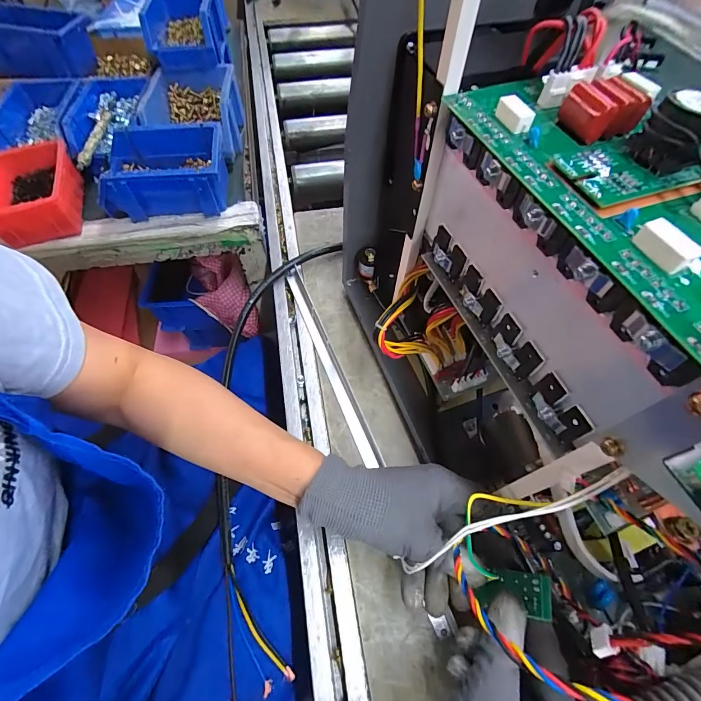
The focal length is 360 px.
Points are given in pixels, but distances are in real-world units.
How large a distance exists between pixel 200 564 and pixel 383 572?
0.202m

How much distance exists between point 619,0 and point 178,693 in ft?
1.999

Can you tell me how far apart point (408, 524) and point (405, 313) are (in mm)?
229

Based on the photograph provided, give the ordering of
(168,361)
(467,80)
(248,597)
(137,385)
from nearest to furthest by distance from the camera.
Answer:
(467,80), (137,385), (168,361), (248,597)

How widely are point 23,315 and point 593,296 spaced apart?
0.315m

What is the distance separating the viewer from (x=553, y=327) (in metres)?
0.212

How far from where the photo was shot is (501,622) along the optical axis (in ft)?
0.749

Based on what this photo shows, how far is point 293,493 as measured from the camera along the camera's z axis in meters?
0.273

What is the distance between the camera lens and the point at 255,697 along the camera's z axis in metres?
0.322

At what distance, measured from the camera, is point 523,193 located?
7.60 inches

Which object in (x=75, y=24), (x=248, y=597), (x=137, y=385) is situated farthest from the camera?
(x=75, y=24)

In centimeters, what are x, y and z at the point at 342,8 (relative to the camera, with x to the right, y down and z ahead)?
(-2.2, -96.1, 101.6)

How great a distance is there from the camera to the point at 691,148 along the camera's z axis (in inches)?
6.37

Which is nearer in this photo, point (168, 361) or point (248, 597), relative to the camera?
point (168, 361)

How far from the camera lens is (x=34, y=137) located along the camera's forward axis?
559 millimetres

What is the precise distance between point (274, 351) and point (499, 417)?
0.428m

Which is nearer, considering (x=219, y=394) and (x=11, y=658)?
(x=11, y=658)

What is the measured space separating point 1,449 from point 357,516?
21.3 centimetres

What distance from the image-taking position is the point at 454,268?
28.3 cm

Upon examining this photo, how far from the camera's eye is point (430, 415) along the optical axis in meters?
0.381

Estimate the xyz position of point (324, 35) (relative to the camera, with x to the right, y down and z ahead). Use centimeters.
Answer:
(-6.7, -81.1, 93.2)

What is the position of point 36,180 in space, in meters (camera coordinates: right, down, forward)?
(-0.442, -0.240, 0.510)

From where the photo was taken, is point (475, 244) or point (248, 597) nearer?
point (475, 244)
